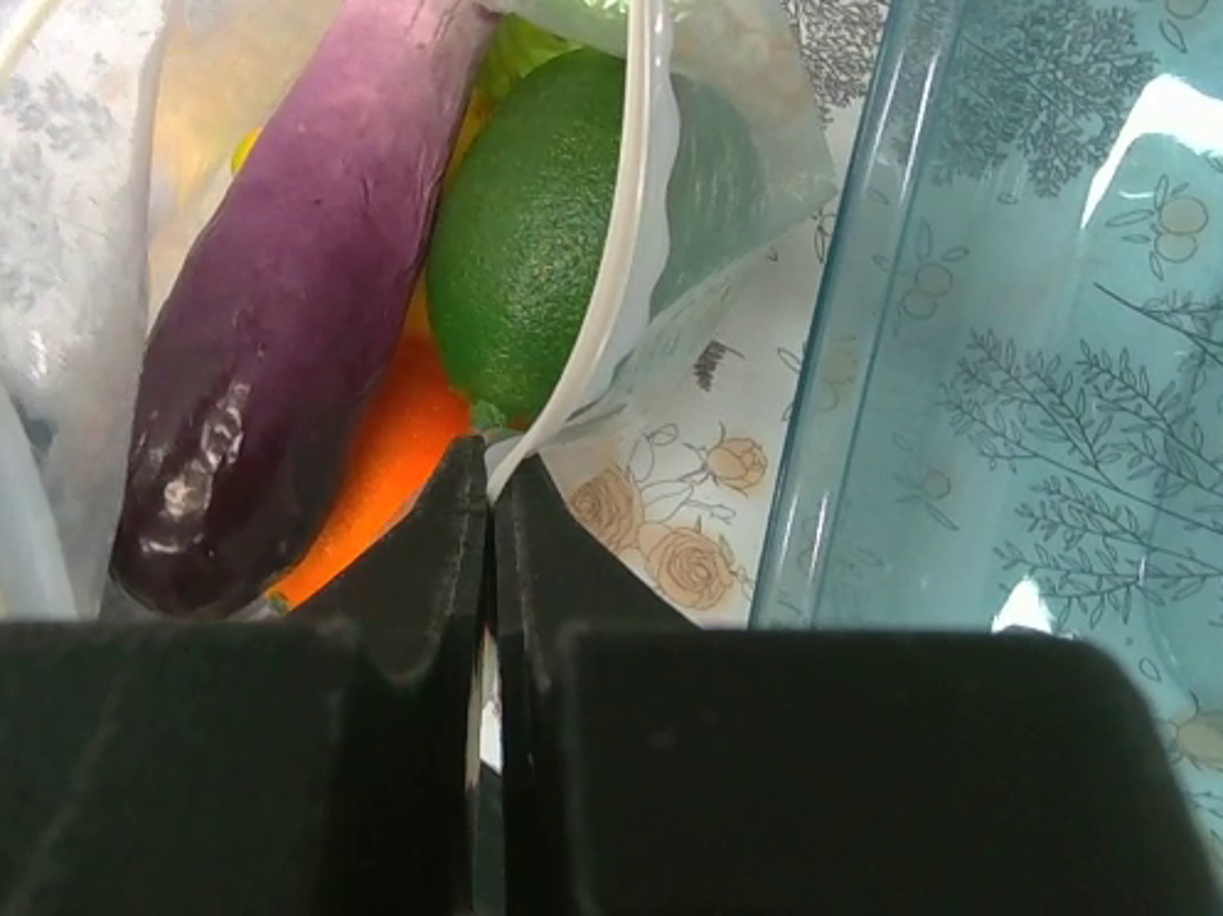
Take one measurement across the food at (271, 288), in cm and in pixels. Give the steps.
True size ≈ 3.9 cm
Endpoints: (189, 255), (397, 340)
Size in pixels = √((397 - 189)² + (340 - 255)²) = 225 px
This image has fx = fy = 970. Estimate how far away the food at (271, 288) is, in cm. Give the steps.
Depth = focal length · true size / size in pixels = 970 · 3.9 / 225 = 16.8 cm
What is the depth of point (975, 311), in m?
0.267
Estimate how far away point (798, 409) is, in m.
0.295
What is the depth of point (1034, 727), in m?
0.032
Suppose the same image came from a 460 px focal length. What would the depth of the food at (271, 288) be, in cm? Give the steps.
Depth = focal length · true size / size in pixels = 460 · 3.9 / 225 = 8.0 cm
